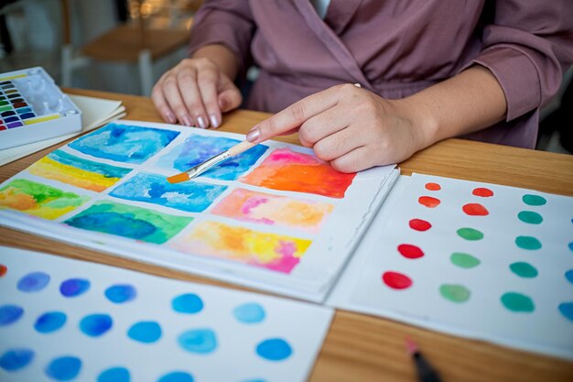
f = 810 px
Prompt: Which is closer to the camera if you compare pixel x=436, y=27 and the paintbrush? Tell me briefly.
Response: The paintbrush is closest.

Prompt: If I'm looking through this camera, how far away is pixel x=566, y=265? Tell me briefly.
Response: The depth is 61.9 centimetres.

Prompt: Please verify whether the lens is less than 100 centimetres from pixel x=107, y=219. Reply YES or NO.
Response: YES

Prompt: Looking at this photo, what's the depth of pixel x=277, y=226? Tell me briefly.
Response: It's roughly 65.6 centimetres from the lens.

